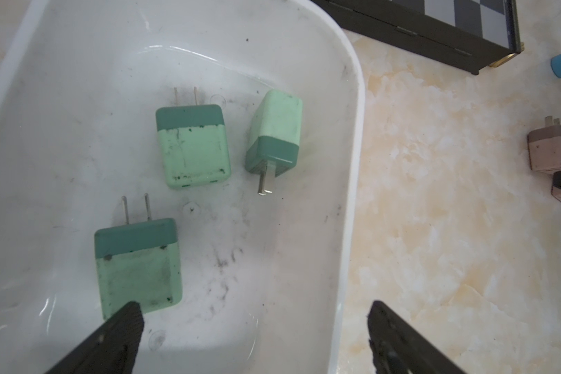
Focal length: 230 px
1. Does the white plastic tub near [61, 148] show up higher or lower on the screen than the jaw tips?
Higher.
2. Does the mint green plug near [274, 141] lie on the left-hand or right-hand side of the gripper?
Right.
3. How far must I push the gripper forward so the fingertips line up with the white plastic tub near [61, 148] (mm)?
Around 58 mm.
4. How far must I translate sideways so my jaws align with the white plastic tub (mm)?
Left 106 mm.
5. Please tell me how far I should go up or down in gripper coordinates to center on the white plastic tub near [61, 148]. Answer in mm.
Up 48 mm.
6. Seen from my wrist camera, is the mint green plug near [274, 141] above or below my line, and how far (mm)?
Up 47 mm.
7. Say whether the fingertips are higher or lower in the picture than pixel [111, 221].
Lower.
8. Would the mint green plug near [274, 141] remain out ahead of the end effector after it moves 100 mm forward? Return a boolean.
False
